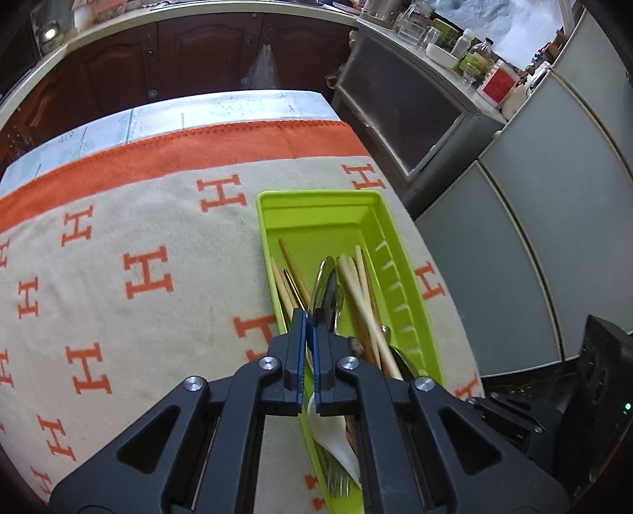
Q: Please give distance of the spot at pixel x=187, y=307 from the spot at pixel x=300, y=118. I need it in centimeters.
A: 30.4 centimeters
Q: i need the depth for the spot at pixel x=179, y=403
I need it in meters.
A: 0.054 meters
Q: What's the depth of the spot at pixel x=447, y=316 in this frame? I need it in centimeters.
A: 23.5 centimeters
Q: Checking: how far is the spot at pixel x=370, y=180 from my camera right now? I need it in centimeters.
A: 29.6 centimeters
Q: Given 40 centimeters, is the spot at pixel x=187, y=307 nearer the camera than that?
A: yep
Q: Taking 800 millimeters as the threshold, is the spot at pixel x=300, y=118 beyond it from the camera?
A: nope
